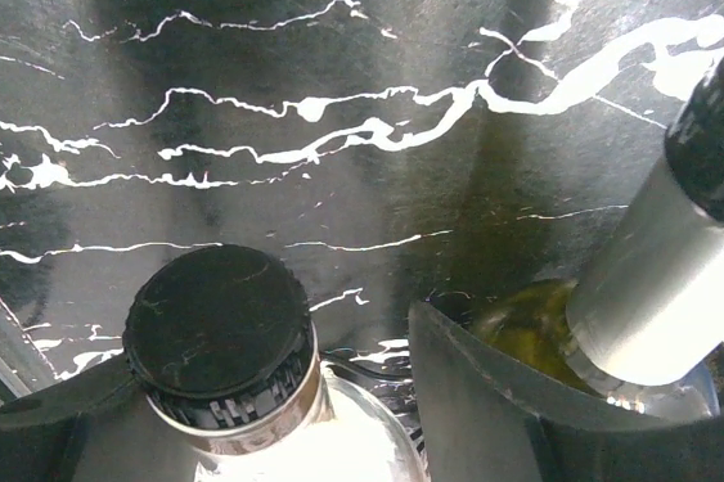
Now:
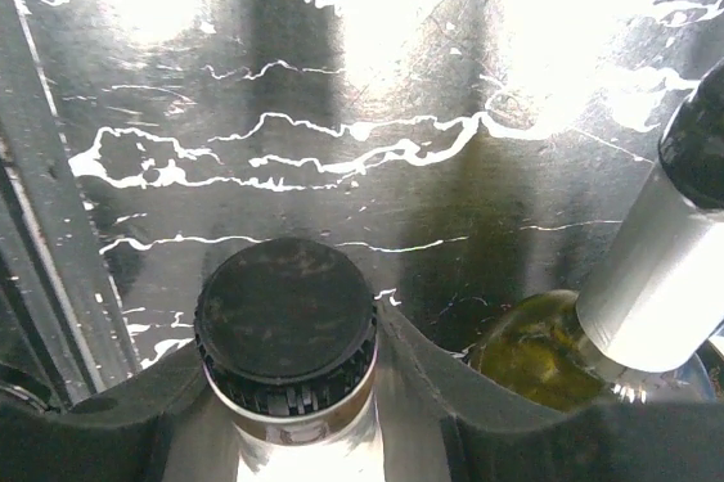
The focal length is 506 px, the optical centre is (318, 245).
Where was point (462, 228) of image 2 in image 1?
[445, 220]
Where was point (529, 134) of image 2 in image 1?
[541, 107]
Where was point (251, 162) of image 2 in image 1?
[160, 154]
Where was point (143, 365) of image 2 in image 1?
[62, 377]
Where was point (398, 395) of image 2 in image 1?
on the gripper
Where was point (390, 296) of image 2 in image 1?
[355, 295]
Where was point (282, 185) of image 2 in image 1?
[207, 181]
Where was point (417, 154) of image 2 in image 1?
[389, 137]
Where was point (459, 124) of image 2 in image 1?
[448, 96]
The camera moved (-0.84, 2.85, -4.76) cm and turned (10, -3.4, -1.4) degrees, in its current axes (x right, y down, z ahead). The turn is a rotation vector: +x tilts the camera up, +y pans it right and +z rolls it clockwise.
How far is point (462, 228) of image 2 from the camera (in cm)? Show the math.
Same point in image 1: (445, 220)
Lens distortion: small
Corrected for the turn = (445, 220) rotated by (-10, 3.4, 1.4) degrees = (478, 313)
Parallax in y = 313 - 228 = 85 px
Pixels from centre = 313 - 245 = 68 px
Depth = (focal length × move down - pixels from centre × move ahead) / parallax = (506 × 2.85 - 68 × (-4.76)) / 85 = (1442.1 - (-323.68)) / 85 = 1765.78 / 85 = 20.8 cm
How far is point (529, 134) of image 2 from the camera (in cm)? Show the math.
Same point in image 1: (541, 107)
Lens distortion: small
Corrected for the turn = (541, 107) rotated by (-10, 3.4, 1.4) degrees = (573, 202)
Parallax in y = 202 - 134 = 68 px
Pixels from centre = 202 - 245 = -43 px
Depth = (focal length × move down - pixels from centre × move ahead) / parallax = (506 × 2.85 - (-43) × (-4.76)) / 68 = (1442.1 - 204.68) / 68 = 1237.42 / 68 = 18.2 cm
